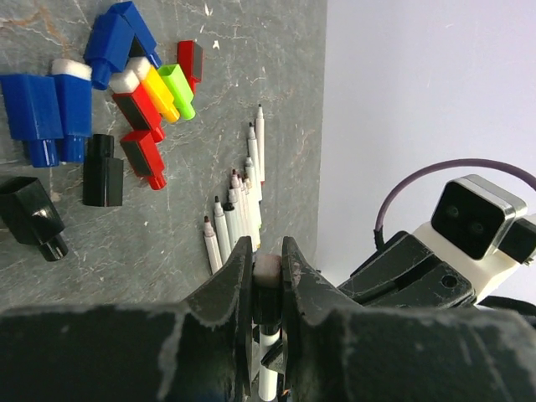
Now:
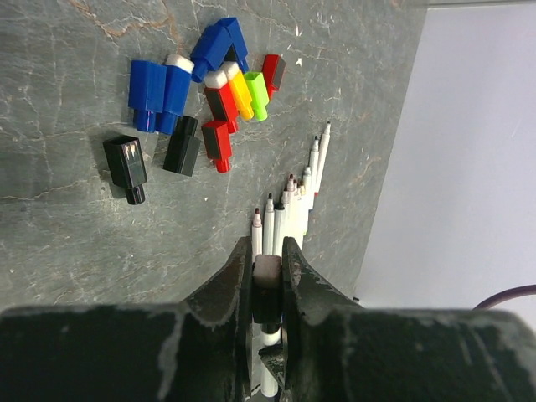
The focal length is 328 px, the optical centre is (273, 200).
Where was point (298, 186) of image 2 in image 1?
[243, 180]
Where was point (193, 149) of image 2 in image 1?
[116, 172]
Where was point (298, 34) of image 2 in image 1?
[209, 13]
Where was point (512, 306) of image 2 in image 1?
hidden
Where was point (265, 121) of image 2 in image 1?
[193, 119]
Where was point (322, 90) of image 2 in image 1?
[246, 72]
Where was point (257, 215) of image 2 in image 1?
[208, 224]
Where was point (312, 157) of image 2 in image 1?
[251, 146]
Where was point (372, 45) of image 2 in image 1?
[285, 16]
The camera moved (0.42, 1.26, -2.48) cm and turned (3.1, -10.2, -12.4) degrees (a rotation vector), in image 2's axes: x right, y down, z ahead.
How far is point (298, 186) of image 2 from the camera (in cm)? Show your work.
Same point in image 1: (243, 180)
Lens distortion: small
With the camera's turn undone = (243, 180) rotated by (-3.1, 10.2, 12.4) degrees = (304, 198)
Disparity in y = 198 - 186 = 12 px
Pixels from centre = 198 - 200 = -2 px
Depth = (focal length * move down - pixels from centre * move ahead) / disparity = (328 * 1.26 - (-2) * (-2.48)) / 12 = (413.28 - 4.96) / 12 = 408.32 / 12 = 34.0 cm
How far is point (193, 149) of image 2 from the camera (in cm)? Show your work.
Same point in image 1: (116, 172)
Lens distortion: small
With the camera's turn undone = (116, 172) rotated by (-3.1, 10.2, 12.4) degrees = (190, 166)
Disparity in y = 166 - 149 = 17 px
Pixels from centre = 166 - 200 = -34 px
Depth = (focal length * move down - pixels from centre * move ahead) / disparity = (328 * 1.26 - (-34) * (-2.48)) / 17 = (413.28 - 84.32) / 17 = 328.96 / 17 = 19.4 cm
